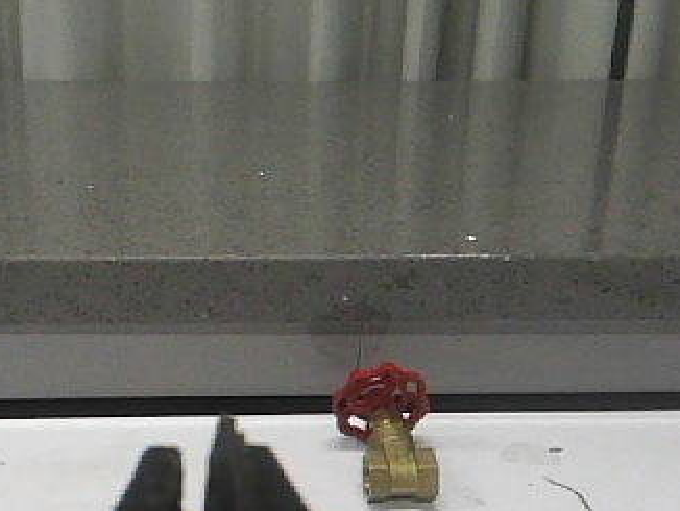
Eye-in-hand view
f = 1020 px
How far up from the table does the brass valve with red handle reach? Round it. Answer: approx. 0.04 m
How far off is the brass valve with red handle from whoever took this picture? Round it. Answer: approx. 0.53 m
